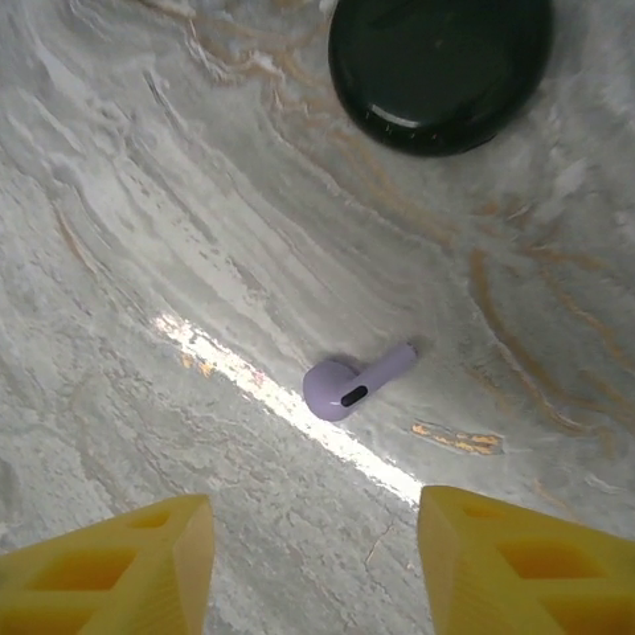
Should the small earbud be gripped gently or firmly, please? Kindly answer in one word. Gently
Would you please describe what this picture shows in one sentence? A pale purple wireless earbud lies on a grey marbled surface with tan veins, with a dark round object at the top and two yellow gripper fingers at the bottom.
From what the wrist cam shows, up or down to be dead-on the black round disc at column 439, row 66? Up
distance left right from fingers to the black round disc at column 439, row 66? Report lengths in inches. 1 inch to the right
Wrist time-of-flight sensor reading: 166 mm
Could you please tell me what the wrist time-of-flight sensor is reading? The wrist time-of-flight sensor is reading 166 mm.
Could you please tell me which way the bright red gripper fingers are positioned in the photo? The fingers are yellow, at the bottom.
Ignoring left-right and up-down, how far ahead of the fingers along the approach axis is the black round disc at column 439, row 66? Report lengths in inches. 2 inches
